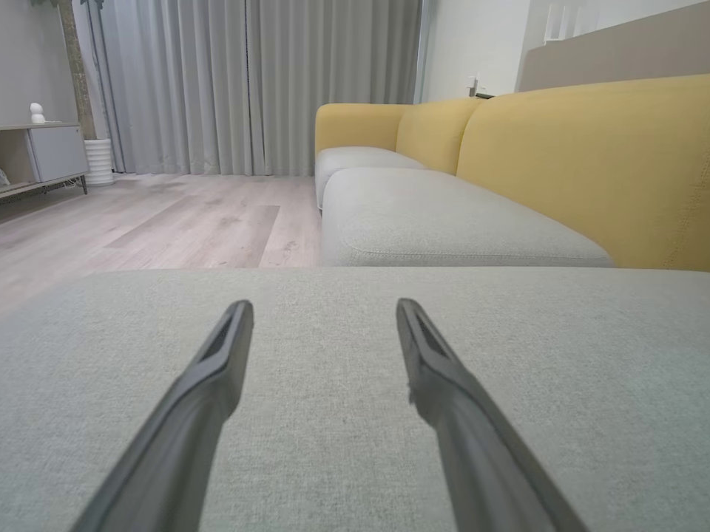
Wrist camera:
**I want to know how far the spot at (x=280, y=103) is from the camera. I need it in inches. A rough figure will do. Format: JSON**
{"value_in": 135}

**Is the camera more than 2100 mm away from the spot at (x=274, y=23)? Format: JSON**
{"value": true}

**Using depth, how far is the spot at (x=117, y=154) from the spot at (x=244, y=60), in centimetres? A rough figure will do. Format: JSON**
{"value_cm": 156}

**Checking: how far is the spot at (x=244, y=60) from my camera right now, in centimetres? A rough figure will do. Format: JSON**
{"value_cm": 328}

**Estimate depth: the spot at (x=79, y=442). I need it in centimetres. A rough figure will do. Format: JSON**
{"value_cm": 19}

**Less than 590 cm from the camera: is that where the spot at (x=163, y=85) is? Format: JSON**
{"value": true}

